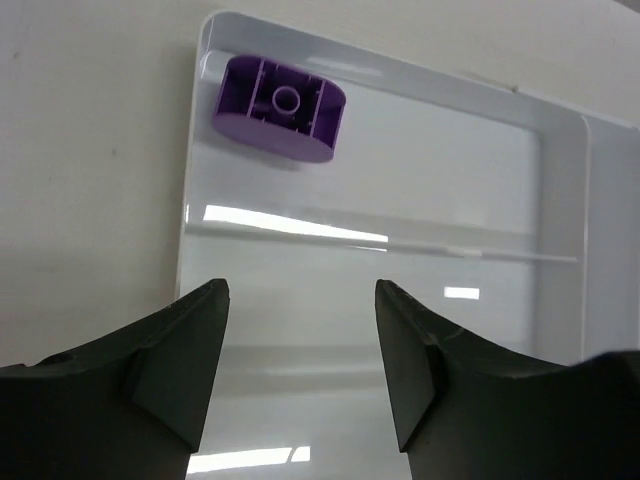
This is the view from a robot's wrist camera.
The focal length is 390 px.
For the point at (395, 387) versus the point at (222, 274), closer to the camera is the point at (395, 387).
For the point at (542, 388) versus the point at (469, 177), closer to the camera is the point at (542, 388).
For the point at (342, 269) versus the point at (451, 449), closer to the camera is the point at (451, 449).
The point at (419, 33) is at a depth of twenty-six centimetres.
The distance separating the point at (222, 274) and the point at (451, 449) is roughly sixteen centimetres.
